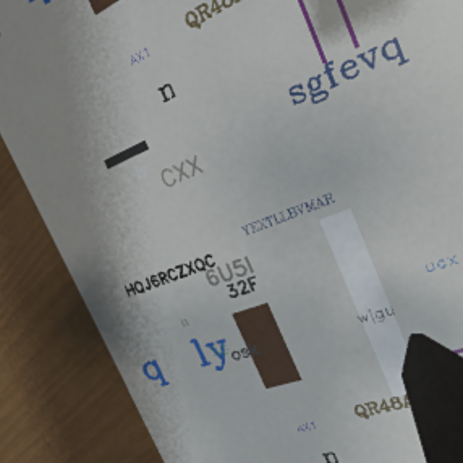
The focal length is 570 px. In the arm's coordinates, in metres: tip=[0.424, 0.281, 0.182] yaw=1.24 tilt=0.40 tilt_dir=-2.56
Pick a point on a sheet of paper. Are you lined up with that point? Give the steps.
Sheet of paper: at (311, 198)
Spot straight below the gripper: (284, 229)
Error right in the picture ≈ 0.010 m
Error up in the picture ≈ 0.013 m
Picture right, in the arm's axes = (cos(yaw), sin(yaw)) = (cos(1.24), sin(1.24)) = (0.325, 0.946)
Picture up, in the arm's axes = (-sin(yaw), cos(yaw)) = (-0.946, 0.325)
Move = error right · picture right + error up · picture up = 0.010 · (0.325, 0.946) + 0.013 · (-0.946, 0.325) = (-0.009, 0.014) m
Goal = tip + move = (0.424, 0.281) + (-0.009, 0.014) = (0.415, 0.295) m
Length of the move = √((-0.009)² + 0.014²) = 0.017 m
Lined up (within 0.02 m)? 0.017 < 0.02, so yes
